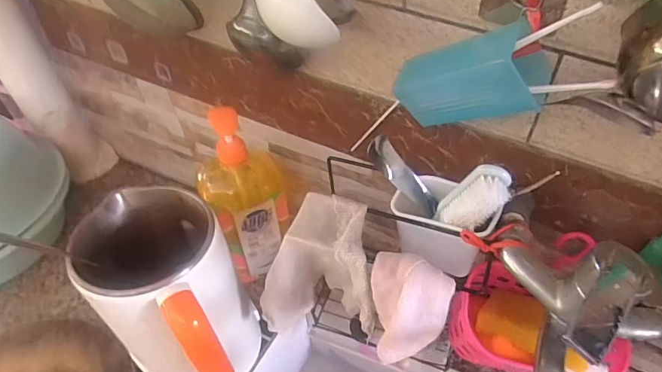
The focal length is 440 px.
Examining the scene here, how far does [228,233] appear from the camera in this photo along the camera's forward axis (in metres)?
0.599

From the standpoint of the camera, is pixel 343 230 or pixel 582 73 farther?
pixel 343 230

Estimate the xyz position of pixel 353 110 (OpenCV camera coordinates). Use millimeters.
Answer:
(29, -88, 521)

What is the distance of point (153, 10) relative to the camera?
589 millimetres

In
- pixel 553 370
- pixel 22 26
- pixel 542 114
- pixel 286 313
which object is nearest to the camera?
pixel 553 370

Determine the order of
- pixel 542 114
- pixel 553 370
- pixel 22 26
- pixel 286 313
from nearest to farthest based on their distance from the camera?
pixel 553 370 → pixel 542 114 → pixel 286 313 → pixel 22 26

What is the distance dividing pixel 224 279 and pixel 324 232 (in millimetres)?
133

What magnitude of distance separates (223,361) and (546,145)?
391mm

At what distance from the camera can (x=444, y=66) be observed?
37.3 cm

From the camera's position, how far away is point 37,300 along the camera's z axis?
71.9cm

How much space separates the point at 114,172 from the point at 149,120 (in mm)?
189

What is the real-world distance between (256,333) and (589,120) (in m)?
0.487

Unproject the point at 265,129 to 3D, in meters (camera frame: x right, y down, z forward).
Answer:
(-0.089, -0.078, 0.638)

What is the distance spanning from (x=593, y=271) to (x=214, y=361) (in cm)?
35.6

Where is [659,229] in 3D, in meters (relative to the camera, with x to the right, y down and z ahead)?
(0.331, 0.043, 0.408)

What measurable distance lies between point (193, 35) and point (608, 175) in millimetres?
501

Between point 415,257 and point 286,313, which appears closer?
point 415,257

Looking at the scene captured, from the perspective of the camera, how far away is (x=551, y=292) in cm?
36.5

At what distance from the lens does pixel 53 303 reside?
711 millimetres

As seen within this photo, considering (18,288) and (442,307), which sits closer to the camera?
(442,307)

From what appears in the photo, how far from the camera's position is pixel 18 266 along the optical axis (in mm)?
759

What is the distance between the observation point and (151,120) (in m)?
0.780

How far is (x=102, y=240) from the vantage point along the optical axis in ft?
1.577
